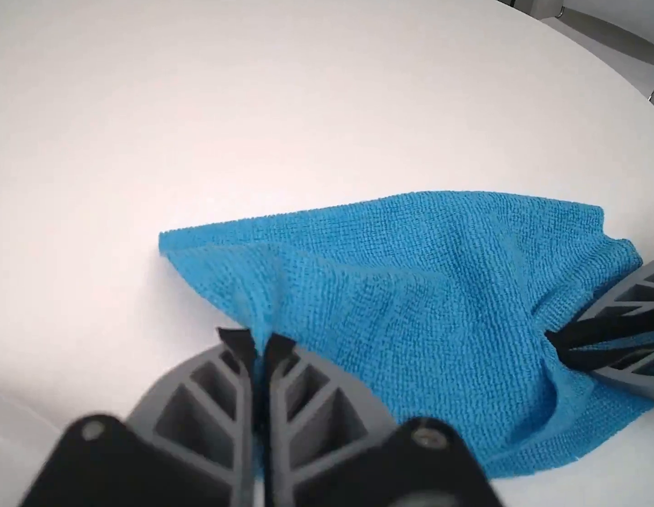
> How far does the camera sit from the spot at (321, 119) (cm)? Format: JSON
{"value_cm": 29.2}
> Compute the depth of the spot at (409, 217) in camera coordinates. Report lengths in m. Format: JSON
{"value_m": 0.220}
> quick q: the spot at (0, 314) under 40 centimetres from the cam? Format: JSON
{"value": true}
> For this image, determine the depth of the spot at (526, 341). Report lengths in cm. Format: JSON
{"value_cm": 18.2}
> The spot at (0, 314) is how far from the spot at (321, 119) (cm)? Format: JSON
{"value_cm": 21.9}
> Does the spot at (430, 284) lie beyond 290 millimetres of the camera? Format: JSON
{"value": false}
